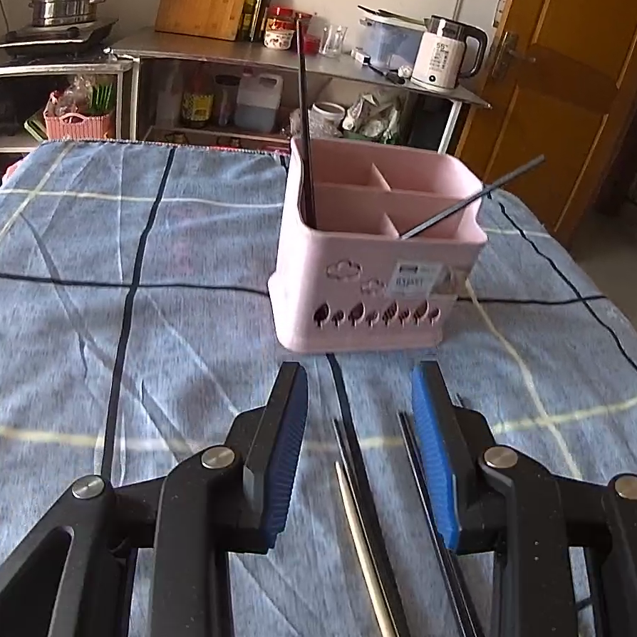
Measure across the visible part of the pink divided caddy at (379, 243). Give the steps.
Physical size ≈ 17.2 cm
Edges: (363, 349), (395, 147)
Apparent size = √((395 − 363)² + (349 − 147)²) = 205 px
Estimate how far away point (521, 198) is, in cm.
178.0
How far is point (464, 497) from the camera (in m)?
0.069
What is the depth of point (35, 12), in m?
0.915
